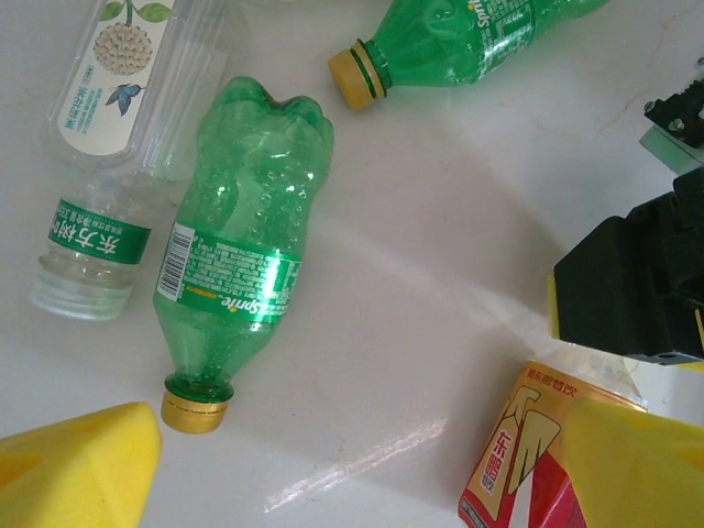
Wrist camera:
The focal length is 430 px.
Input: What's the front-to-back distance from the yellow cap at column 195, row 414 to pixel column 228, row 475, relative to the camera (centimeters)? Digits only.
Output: 3.2
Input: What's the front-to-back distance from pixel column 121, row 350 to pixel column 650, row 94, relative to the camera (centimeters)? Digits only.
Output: 3.8
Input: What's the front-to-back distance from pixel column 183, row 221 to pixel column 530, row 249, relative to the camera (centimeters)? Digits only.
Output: 6.8
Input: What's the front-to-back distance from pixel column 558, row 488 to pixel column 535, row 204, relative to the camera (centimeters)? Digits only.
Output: 7.2
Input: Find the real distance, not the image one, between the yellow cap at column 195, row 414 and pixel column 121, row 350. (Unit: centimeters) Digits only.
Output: 6.2
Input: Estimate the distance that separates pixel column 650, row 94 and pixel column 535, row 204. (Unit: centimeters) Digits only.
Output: 10.4
